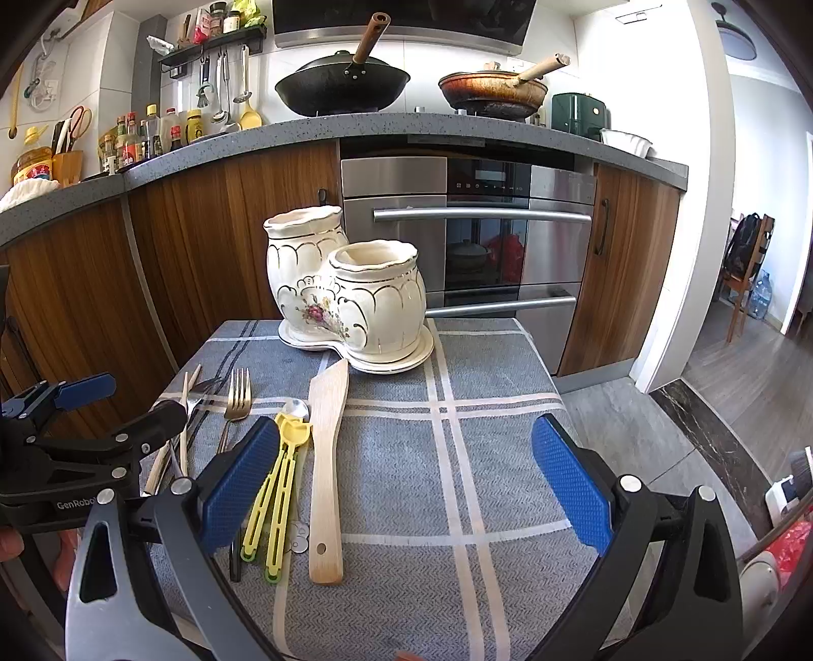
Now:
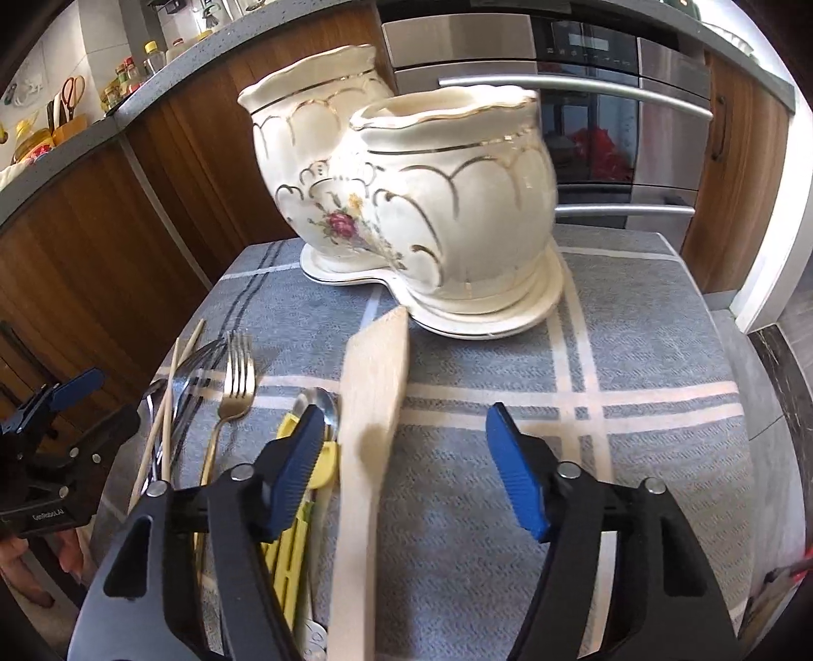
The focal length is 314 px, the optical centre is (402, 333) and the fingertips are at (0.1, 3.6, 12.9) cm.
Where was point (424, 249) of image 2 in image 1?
[360, 326]
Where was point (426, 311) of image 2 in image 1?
[356, 361]
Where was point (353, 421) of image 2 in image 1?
[318, 415]
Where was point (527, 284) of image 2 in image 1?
[411, 348]
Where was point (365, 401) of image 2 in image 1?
[325, 406]
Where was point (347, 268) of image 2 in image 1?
[310, 339]
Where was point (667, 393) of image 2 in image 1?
[498, 400]
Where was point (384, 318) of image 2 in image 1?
[334, 365]
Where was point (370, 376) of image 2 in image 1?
[327, 392]
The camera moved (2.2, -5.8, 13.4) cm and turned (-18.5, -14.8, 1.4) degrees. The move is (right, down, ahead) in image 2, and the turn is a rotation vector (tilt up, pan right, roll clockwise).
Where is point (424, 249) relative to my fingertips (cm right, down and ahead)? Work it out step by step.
Match in image 1: (360, 326)
Lens distortion: too large to triangulate
Depth by eye ≈ 11.8 cm
Right of the camera = (x − centre x) × depth / focal length = (424 − 402) × 11.8 / 314 = 0.8 cm
Down from the camera = (y − centre y) × depth / focal length = (249 − 333) × 11.8 / 314 = -3.2 cm
Offset = (right, down, depth) − fingertips = (0.8, -3.2, 11.8) − (0.1, 3.6, 12.9) = (0.7, -6.8, -1.1) cm
Between the fingers? no
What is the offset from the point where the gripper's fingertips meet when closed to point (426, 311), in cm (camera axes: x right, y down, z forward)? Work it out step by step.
Match in image 1: (356, 361)
Lens distortion: small
Without the rotation = (356, 361) rotated by (18.5, 14.8, -1.4) degrees = (438, 258)
Shift in y = 258 − 311 = -53 px
Pixels from centre = 258 − 333 = -75 px
Depth = (focal length × move down − pixels from centre × move ahead) / shift = (314 × (-5.8) − (-75) × 13.4) / (-53) = (-1821.2 − (-1005)) / (-53) = -816.2 / (-53) = 15.4 cm
Right of the camera = (x − centre x) × depth / focal length = (426 − 402) × 15.4 / 314 = 1.2 cm
Down from the camera = (y − centre y) × depth / focal length = (311 − 333) × 15.4 / 314 = -1.1 cm
Offset = (right, down, depth) − fingertips = (1.2, -1.1, 15.4) − (0.1, 3.6, 12.9) = (1.1, -4.7, 2.5) cm
Between the fingers? no
